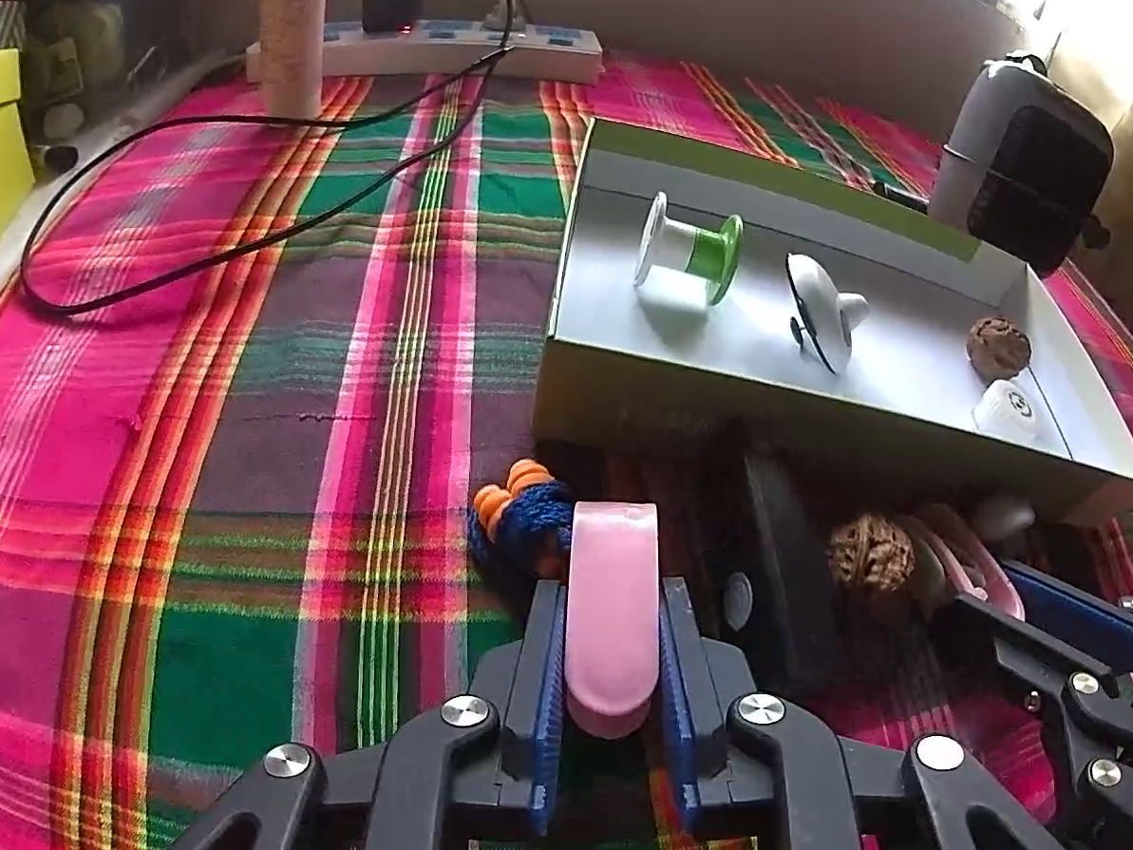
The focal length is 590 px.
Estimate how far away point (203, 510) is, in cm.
12.3
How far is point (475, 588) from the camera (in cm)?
12.9
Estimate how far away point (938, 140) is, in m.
0.556
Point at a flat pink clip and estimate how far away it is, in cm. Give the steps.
Location: (610, 612)
Edges: (567, 610), (657, 612)
Span in the image = √((657 - 567)² + (612 - 610)²) = 90 px
Physical span ≈ 1.7 cm
Depth = focal length · physical span / span in the image = 590 · 1.7 / 90 = 11.1 cm
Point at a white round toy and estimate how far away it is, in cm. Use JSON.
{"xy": [820, 312], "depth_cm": 17.6}
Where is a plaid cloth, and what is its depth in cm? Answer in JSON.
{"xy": [181, 470], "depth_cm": 12.8}
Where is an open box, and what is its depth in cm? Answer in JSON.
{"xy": [800, 413], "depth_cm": 14.0}
